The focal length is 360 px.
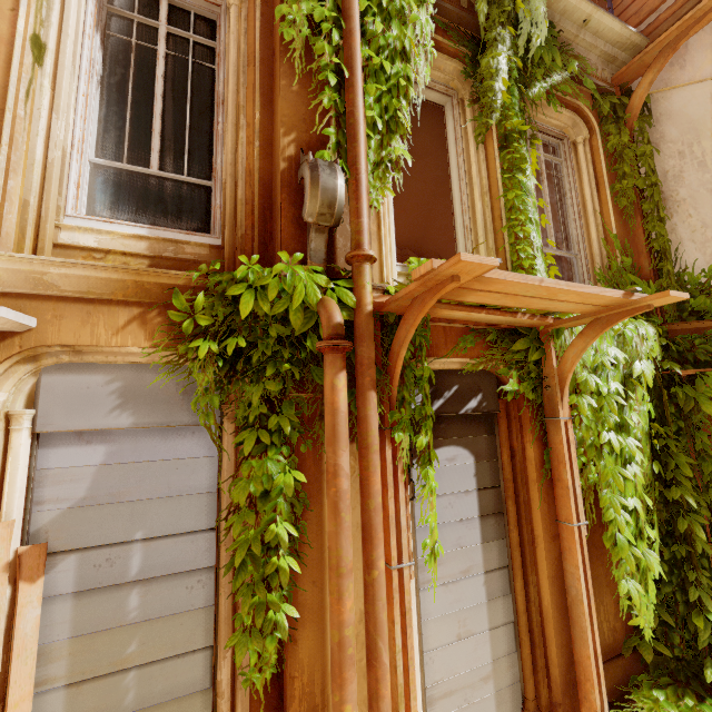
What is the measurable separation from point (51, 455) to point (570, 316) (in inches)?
196

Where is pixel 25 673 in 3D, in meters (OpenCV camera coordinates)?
(-2.03, 1.95, 2.18)

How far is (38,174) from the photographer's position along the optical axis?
8.73 feet

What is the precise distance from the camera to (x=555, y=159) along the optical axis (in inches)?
223

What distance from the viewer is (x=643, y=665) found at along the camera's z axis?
4.50 metres

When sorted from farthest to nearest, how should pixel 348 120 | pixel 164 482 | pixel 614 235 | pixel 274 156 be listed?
pixel 614 235
pixel 274 156
pixel 348 120
pixel 164 482

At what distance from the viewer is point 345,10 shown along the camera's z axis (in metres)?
3.20

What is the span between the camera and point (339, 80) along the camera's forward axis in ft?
10.3

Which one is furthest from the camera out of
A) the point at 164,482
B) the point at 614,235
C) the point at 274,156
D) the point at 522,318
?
the point at 614,235

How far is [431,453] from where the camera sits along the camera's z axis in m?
3.09

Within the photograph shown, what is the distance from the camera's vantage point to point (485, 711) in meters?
3.48

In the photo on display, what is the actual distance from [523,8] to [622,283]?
383 cm

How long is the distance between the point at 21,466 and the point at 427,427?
9.66 feet

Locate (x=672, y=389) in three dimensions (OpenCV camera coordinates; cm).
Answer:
(422, 45, 475)

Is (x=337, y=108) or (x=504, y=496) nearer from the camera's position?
(x=337, y=108)

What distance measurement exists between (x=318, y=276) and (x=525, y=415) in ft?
9.36

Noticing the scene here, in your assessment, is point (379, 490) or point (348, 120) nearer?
point (379, 490)

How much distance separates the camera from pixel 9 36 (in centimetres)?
263

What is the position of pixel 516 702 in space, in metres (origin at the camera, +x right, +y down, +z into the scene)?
(1.64, 3.53, 3.63)

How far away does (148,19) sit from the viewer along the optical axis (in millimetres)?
3477

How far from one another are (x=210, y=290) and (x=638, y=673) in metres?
6.65

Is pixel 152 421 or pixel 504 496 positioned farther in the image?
pixel 504 496

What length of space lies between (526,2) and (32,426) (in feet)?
22.8
